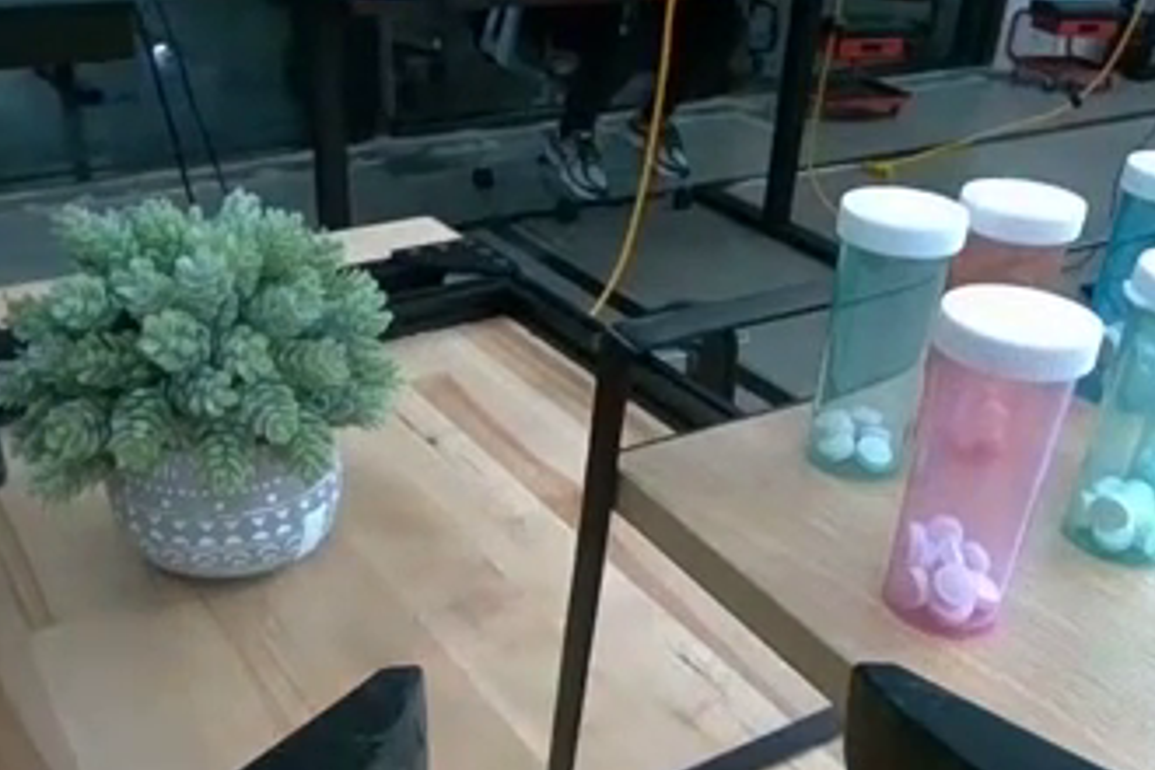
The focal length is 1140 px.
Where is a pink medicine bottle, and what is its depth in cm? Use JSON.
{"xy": [1027, 215], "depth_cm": 24.4}
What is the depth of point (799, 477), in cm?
26.4
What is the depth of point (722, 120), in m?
3.68
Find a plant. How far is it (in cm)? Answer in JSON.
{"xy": [201, 355], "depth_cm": 38.9}
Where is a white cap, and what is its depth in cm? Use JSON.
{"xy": [1020, 334], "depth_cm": 18.1}
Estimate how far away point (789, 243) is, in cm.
326.4
